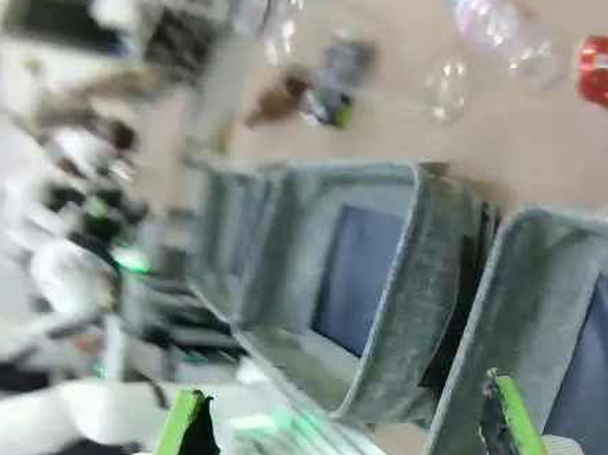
point (x=208, y=452) z distance from camera = 132 mm
nearer to lens (point (x=249, y=93) / point (x=604, y=315)) = point (x=604, y=315)
depth to point (x=489, y=279) = 308 mm
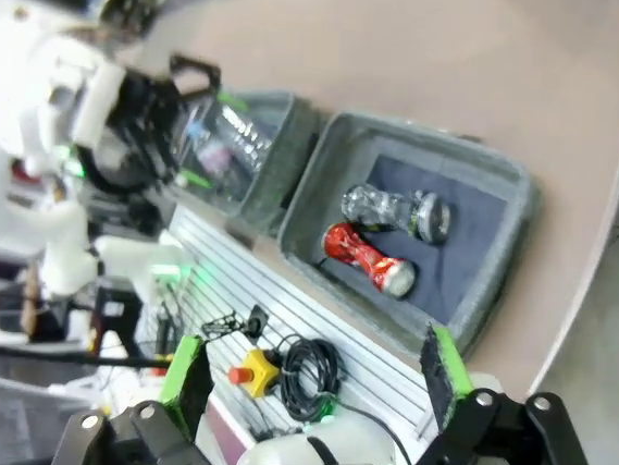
the yellow stop button at (x=252, y=369) z distance from camera = 767 mm
nearer to lens (point (x=111, y=463) / point (x=199, y=264)) = point (x=111, y=463)
depth to point (x=491, y=92) = 454 mm
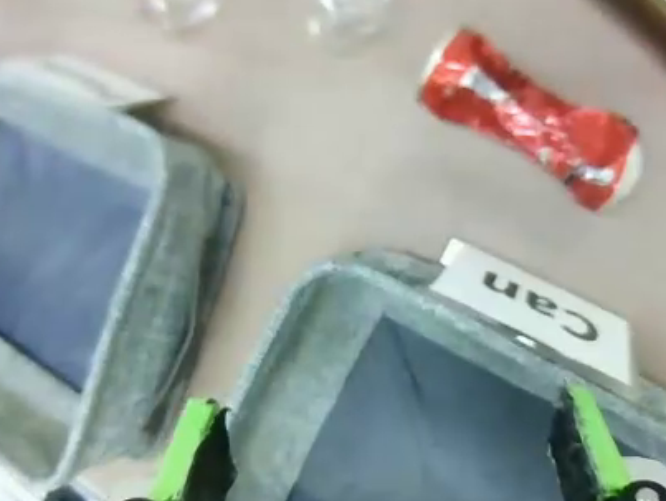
the basket at (x=308, y=359) z distance from camera = 364 mm
nearer to lens (point (x=139, y=27) / point (x=665, y=4)) = point (x=665, y=4)
depth to point (x=356, y=40) = 360 mm
